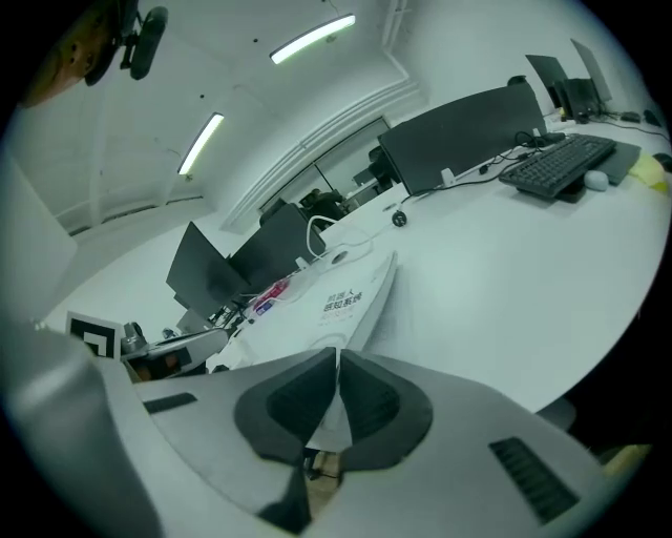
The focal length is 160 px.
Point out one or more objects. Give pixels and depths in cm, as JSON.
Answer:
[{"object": "book", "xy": [341, 304], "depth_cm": 29.5}]

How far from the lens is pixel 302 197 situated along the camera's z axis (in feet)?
11.726

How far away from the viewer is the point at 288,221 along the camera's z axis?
0.582m

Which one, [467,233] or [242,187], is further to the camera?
[242,187]

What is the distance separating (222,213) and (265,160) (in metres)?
1.807

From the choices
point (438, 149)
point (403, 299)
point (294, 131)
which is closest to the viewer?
point (403, 299)

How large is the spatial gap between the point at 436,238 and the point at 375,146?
3754 millimetres

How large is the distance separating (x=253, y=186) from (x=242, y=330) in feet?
10.577

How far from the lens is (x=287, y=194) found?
356.2 centimetres

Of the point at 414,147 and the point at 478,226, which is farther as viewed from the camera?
the point at 414,147

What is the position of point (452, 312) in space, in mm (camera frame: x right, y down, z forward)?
(133, 50, 160)

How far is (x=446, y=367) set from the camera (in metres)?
0.120

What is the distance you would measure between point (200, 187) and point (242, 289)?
4537mm

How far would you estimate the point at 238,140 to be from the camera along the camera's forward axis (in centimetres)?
251.9

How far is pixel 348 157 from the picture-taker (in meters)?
3.073

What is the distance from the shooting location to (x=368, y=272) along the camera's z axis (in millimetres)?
343

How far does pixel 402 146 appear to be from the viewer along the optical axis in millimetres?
413

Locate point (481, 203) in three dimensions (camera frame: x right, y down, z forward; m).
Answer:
(0.321, -0.150, 0.271)
